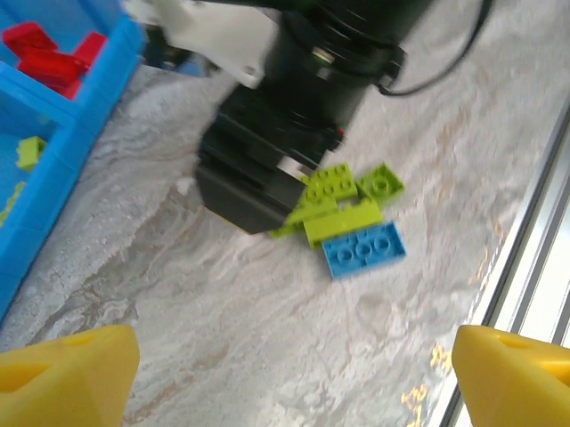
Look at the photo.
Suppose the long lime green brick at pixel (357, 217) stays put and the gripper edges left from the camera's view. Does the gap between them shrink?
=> no
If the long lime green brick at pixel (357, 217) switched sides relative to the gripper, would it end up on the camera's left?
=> yes
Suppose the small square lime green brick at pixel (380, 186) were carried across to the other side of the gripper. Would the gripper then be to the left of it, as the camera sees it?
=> no
